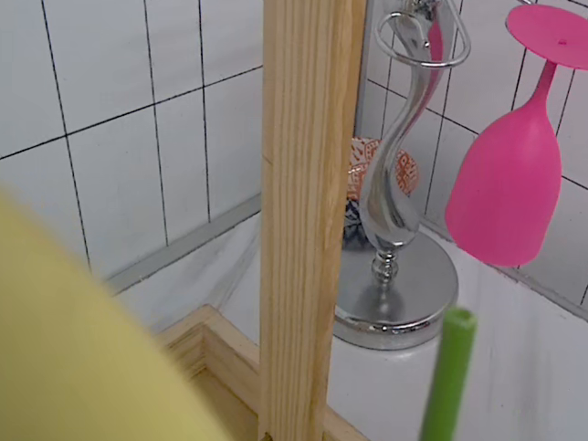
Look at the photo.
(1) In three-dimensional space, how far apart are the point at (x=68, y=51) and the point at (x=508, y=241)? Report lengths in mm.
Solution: Approx. 351 millimeters.
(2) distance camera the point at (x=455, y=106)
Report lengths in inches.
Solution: Approx. 25.0 inches.
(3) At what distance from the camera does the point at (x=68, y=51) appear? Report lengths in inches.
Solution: Approx. 19.2 inches.
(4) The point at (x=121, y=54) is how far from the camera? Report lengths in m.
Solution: Approx. 0.518 meters.
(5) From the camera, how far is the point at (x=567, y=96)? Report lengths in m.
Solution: Approx. 0.548 meters.
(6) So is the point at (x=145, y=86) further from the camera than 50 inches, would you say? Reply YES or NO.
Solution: NO.
